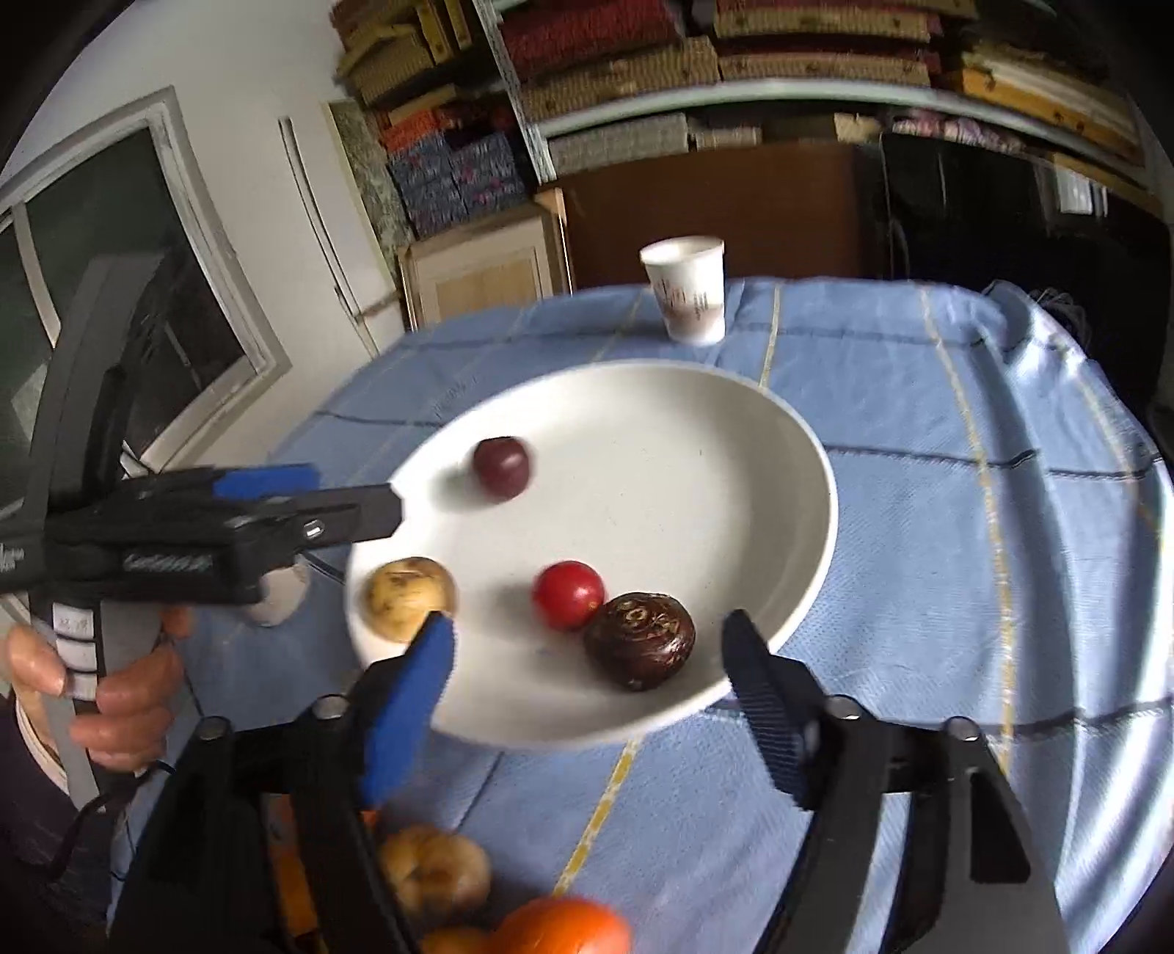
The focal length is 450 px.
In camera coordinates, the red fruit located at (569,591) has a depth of 7 in.
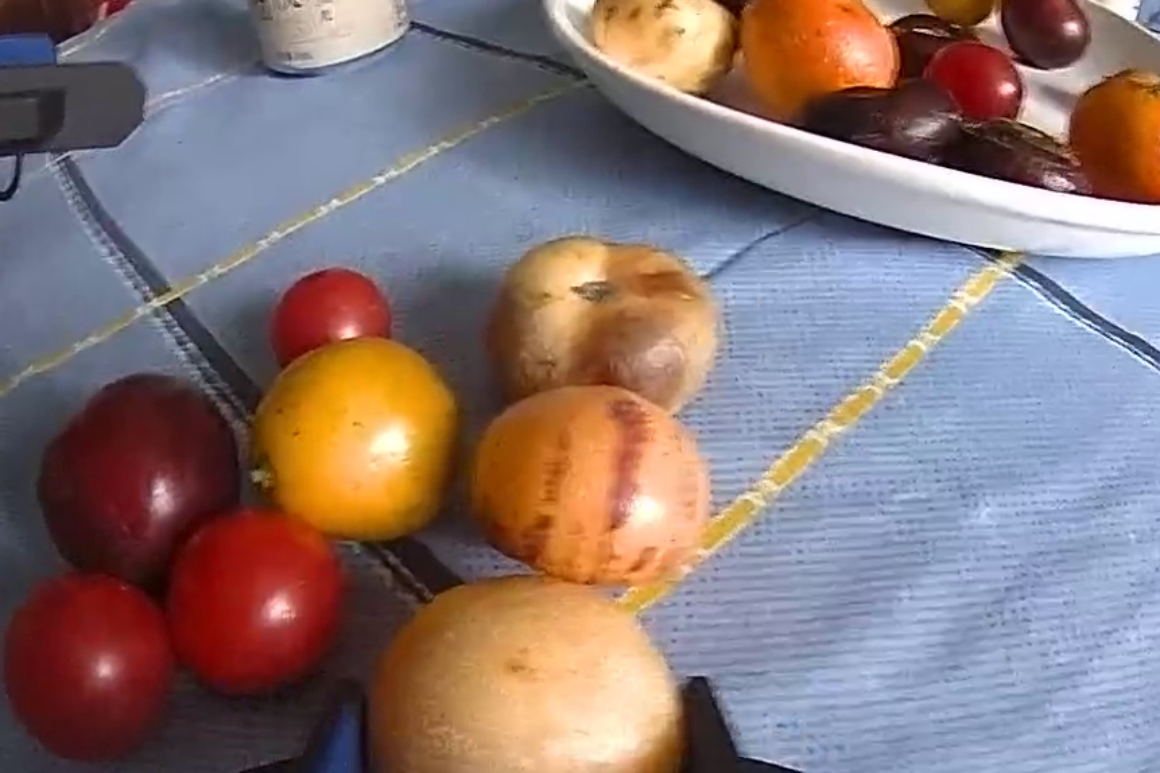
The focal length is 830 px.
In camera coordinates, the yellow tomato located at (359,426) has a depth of 5 in.
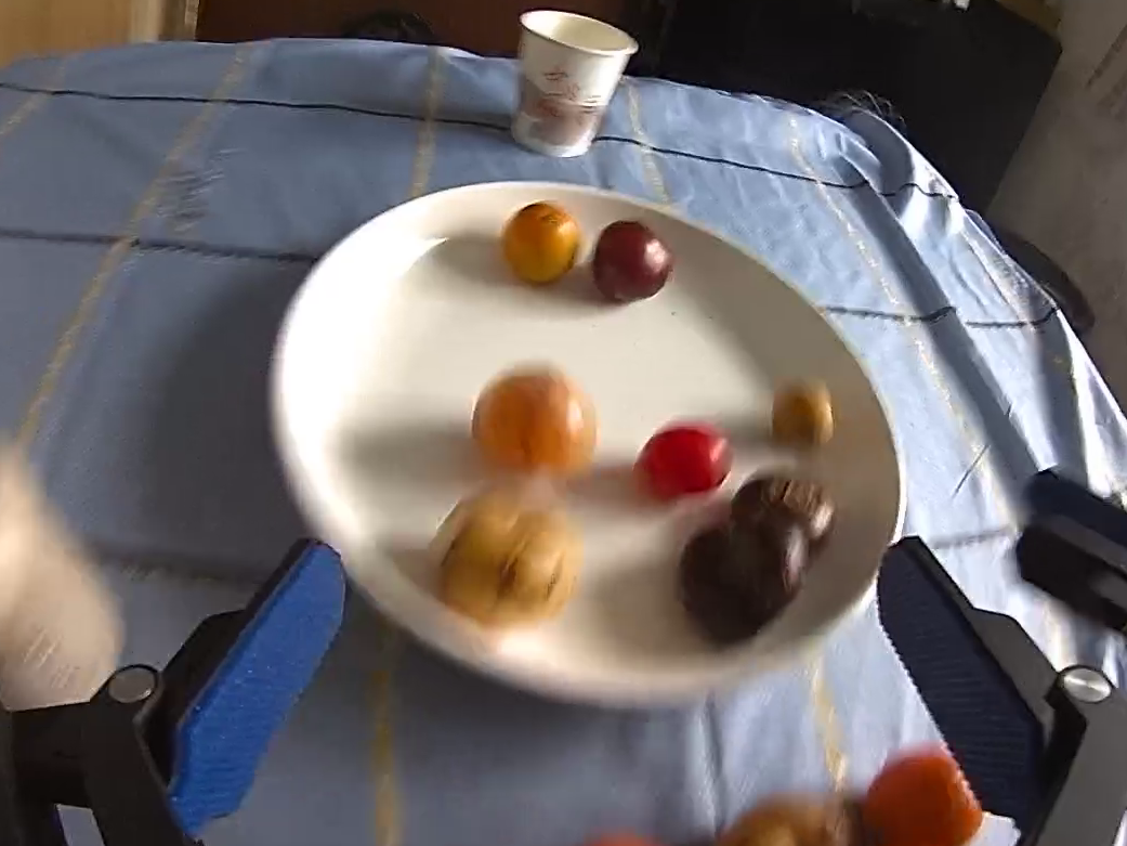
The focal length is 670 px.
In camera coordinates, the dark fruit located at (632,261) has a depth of 12 in.
